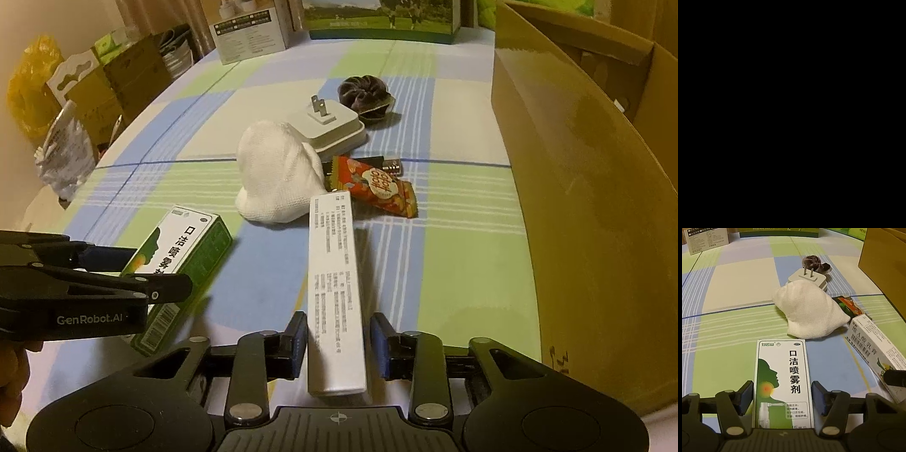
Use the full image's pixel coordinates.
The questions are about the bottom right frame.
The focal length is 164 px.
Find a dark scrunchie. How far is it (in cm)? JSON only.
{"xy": [815, 263], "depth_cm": 27.8}
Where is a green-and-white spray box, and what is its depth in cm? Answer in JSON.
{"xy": [782, 382], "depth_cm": 14.0}
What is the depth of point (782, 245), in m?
0.411
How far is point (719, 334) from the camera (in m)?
0.226
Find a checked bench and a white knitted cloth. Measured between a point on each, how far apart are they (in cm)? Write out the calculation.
Checked bench: pixel (684, 341), depth ~ 21.8 cm
White knitted cloth: pixel (809, 312), depth ~ 20.7 cm
Gap across the image ~ 18.9 cm
Depth gap = 21.8 - 20.7 = 1.1 cm
Total distance = sqrt(gap across the image**2 + depth gap**2) = sqrt(18.9**2 + 1.1**2) = 18.9 cm
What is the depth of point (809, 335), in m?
0.214
